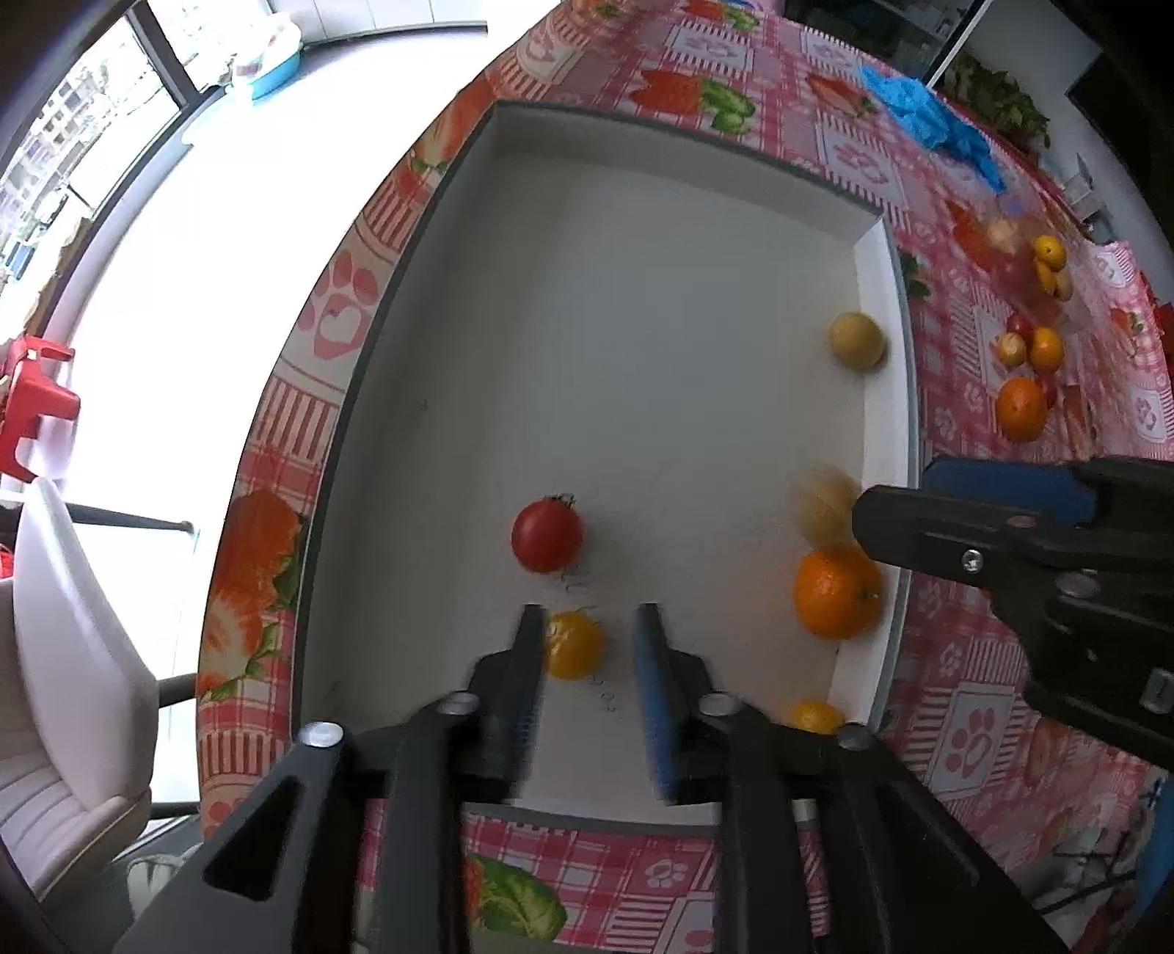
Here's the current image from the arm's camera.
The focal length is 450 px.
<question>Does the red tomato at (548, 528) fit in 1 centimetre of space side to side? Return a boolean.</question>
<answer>False</answer>
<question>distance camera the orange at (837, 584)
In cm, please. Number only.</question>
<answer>14.5</answer>
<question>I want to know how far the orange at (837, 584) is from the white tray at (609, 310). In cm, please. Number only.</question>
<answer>14.3</answer>
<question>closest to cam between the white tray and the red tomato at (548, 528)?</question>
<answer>red tomato</answer>
